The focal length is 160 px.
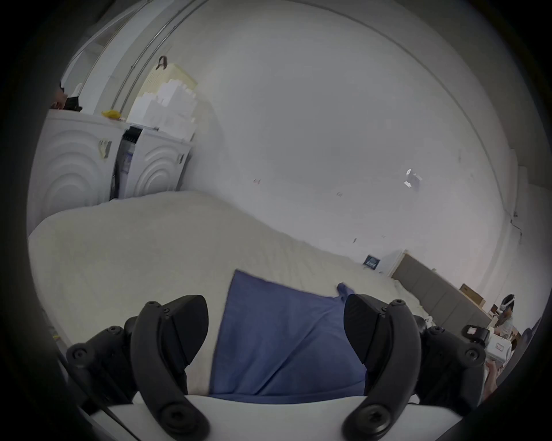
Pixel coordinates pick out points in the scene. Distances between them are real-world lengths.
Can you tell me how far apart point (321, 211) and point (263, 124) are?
33.39 inches

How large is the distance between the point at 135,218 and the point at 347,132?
150.0 centimetres

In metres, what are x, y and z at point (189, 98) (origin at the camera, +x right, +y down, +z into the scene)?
(-0.592, -0.841, 0.803)

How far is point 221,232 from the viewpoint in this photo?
0.749 meters

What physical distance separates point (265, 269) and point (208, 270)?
239 millimetres

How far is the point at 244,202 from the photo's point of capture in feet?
4.279

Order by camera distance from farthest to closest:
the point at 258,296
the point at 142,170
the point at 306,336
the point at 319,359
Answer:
the point at 142,170 → the point at 258,296 → the point at 306,336 → the point at 319,359

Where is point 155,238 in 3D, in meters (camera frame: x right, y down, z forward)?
(-0.414, 0.061, 0.456)

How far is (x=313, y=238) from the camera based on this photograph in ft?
4.446

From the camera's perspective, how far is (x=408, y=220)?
1295 millimetres

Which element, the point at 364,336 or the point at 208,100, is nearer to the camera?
the point at 364,336

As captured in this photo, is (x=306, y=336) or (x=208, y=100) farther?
(x=208, y=100)

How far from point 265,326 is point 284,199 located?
1028 millimetres

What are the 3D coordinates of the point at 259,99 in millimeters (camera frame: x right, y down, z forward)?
(-138, -1010, 1103)

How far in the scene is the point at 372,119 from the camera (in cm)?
109.4

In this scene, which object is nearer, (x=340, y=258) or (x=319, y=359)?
(x=319, y=359)

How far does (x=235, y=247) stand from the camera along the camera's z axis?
68.6 cm

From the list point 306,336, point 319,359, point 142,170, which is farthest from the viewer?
point 142,170

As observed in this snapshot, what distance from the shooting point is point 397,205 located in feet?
4.154

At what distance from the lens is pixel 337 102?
3.547ft

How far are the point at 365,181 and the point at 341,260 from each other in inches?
27.39

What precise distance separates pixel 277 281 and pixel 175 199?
28.34 inches

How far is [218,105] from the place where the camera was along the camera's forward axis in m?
1.120
